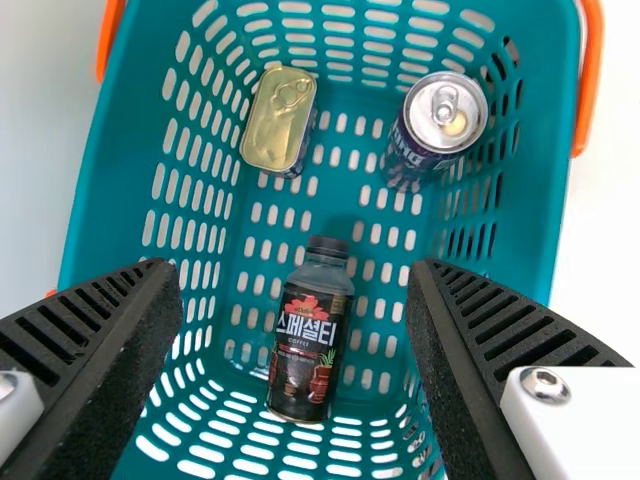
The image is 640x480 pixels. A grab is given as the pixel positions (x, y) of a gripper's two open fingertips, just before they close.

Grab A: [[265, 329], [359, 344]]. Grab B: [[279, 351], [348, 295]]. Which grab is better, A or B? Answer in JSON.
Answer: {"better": "A", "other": "too_narrow"}

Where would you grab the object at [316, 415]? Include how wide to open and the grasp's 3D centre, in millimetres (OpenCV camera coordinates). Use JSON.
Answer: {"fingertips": [[269, 315], [359, 332]], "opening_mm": 85, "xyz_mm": [-6, 83, 362]}

